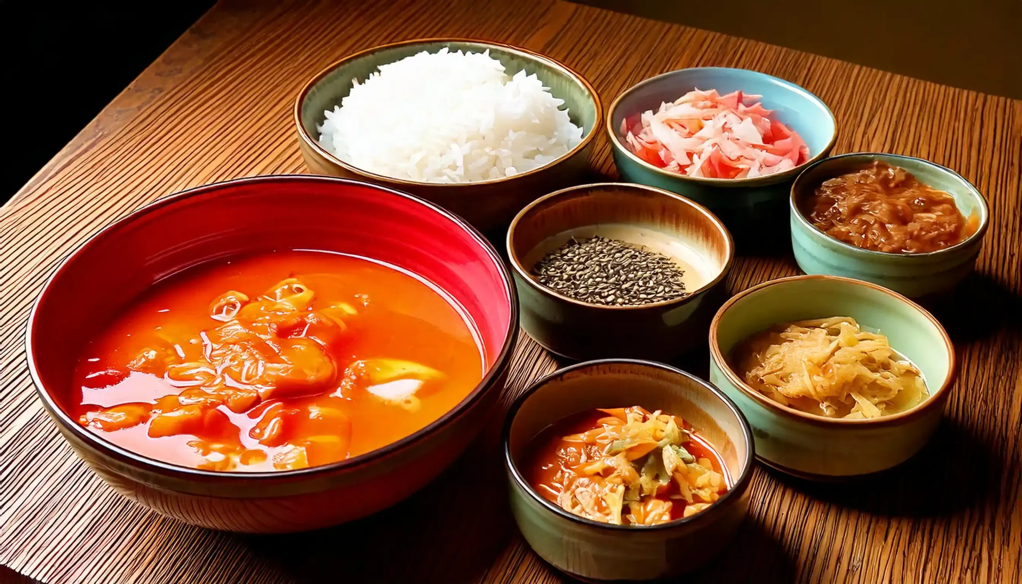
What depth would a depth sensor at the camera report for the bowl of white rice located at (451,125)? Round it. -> 29 in
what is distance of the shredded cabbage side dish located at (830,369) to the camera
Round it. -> 24 in
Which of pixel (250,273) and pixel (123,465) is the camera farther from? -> Pixel (250,273)
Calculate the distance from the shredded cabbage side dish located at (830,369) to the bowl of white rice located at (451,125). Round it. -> 10 in
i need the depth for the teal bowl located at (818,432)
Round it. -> 22 in
